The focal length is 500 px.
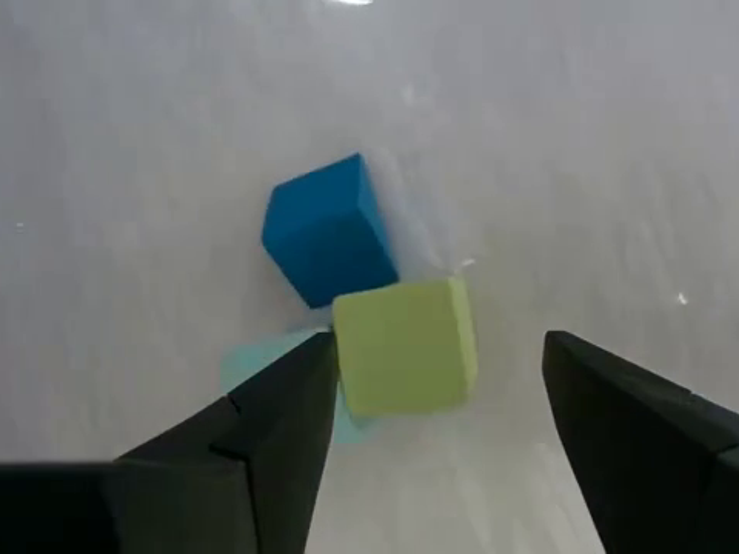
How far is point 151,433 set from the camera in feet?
0.573

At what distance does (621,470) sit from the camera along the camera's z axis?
75 millimetres

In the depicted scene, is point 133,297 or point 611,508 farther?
point 133,297

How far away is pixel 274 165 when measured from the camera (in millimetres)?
160

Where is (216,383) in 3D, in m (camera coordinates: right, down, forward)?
(-0.049, 0.035, 0.167)

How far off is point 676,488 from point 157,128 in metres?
0.175

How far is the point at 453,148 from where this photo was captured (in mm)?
144

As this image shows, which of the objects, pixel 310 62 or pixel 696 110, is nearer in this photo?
pixel 696 110

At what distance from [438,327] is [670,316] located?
0.065 m

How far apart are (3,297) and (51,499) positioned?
0.638 feet

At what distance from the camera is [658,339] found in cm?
12.7

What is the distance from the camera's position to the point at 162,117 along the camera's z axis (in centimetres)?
17.3

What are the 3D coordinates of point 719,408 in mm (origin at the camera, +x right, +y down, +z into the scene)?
(50, 19, 68)

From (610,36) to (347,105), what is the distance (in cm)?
7.6

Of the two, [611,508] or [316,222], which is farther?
[316,222]

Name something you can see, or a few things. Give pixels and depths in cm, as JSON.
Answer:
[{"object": "blue cube", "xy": [324, 230], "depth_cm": 13.8}, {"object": "yellow-green cube", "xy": [404, 347], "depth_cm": 11.4}]

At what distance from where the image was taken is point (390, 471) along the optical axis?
0.150m

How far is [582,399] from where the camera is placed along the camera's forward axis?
8.6 cm
